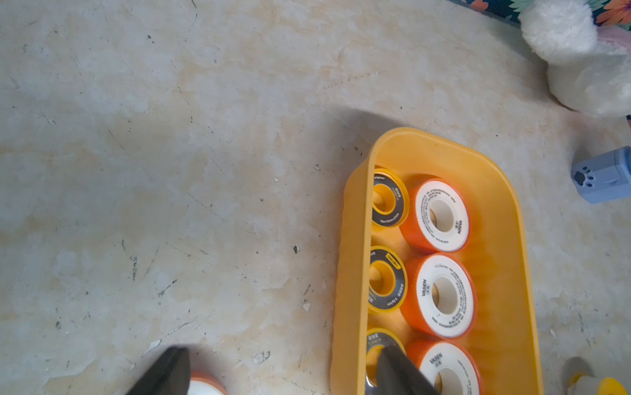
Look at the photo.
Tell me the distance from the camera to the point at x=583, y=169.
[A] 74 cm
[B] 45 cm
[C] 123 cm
B
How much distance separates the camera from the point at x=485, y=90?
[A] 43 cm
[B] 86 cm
A
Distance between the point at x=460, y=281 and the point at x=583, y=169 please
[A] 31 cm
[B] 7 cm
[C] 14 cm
A
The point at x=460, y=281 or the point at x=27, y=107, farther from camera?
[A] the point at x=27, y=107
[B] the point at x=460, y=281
B
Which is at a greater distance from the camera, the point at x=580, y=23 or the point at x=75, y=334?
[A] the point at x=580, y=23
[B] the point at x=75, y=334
A
